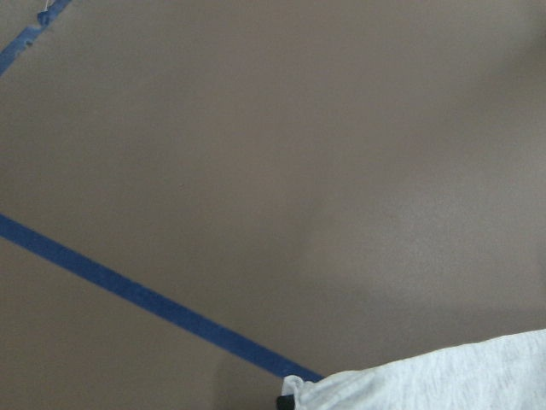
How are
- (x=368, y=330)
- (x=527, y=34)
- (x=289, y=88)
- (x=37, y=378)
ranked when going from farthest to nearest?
(x=527, y=34) → (x=289, y=88) → (x=368, y=330) → (x=37, y=378)

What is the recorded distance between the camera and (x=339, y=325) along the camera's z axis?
0.222 m

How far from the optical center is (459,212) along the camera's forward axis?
0.863ft

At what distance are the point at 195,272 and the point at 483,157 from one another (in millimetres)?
214

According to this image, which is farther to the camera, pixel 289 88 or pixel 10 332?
pixel 289 88

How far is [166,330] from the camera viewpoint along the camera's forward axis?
0.205 m

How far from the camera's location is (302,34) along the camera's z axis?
29.0 cm

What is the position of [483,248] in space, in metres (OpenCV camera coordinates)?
(0.136, 0.026, 0.257)

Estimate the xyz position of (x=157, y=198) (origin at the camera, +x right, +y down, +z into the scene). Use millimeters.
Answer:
(-67, -5, 228)

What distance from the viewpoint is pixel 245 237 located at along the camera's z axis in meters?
0.230

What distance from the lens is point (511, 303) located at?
0.247 metres

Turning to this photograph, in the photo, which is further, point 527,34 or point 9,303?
point 527,34

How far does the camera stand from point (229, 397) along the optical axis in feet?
0.656

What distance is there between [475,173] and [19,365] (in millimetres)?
294

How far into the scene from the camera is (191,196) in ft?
0.762

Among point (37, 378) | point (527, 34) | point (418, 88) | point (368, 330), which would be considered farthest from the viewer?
point (527, 34)

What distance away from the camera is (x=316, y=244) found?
236 mm

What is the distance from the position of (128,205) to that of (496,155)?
25.3 cm

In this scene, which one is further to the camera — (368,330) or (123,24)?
(123,24)

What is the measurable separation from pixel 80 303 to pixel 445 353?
7.69 inches

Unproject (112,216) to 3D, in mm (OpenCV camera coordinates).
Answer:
(-89, 5, 220)

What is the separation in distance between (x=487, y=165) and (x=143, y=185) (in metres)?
0.233
